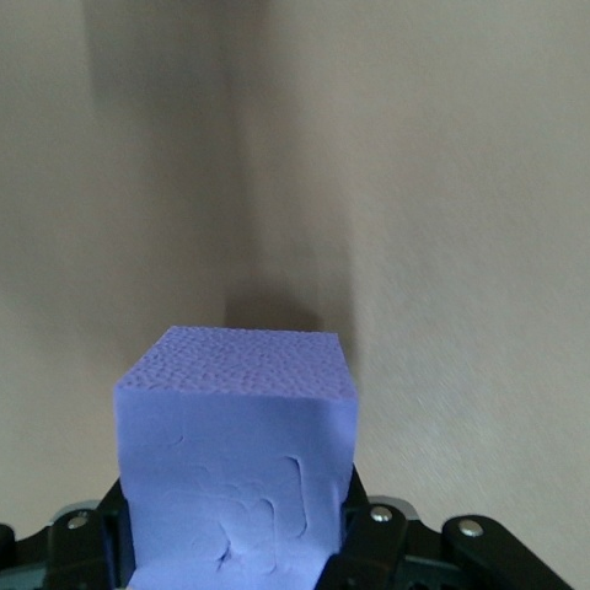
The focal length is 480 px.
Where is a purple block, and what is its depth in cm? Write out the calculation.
Location: (236, 418)
Opposite edges: (118, 458), (352, 458)
Size in pixels = 352 − 118 = 234 px
Physical size ≈ 5.6 cm
Depth = focal length × physical size / size in pixels = 480 × 5.6 / 234 = 11.5 cm
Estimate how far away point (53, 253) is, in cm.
18.6
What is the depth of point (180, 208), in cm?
18.0
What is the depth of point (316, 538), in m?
0.115
